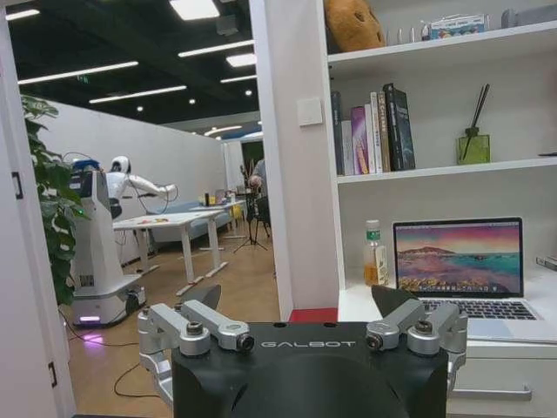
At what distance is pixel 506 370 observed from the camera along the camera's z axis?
0.665m

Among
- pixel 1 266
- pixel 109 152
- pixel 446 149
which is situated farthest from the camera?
pixel 109 152

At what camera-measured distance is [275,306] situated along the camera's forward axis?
2793mm

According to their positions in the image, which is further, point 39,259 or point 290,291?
point 39,259

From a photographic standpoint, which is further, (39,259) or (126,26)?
(126,26)

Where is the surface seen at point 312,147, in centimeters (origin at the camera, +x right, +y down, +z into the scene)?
(11.7, -23.8, 123.9)

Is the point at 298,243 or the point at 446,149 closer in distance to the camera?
the point at 446,149

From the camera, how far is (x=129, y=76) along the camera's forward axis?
694.8 centimetres

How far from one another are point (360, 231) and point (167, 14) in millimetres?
5713

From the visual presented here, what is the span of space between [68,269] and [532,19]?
250.4cm

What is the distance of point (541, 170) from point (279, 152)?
86.2 cm

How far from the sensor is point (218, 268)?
13.776 ft

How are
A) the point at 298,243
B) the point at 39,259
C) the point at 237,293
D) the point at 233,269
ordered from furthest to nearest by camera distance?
the point at 233,269 → the point at 237,293 → the point at 39,259 → the point at 298,243

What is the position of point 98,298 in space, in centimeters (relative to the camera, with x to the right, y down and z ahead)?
(-146.0, 68.7, 274.1)

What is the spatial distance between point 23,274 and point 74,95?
6.079 metres

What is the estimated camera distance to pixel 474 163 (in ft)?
3.600

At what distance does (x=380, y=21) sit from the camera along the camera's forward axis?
1.129 meters

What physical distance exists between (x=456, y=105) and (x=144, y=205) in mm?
4358

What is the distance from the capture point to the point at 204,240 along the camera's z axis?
20.024ft

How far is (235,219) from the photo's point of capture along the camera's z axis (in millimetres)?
6800

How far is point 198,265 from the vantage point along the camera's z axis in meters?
4.540

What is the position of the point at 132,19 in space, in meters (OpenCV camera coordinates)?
(-2.242, -2.954, 5.173)

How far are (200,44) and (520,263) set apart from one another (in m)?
6.493
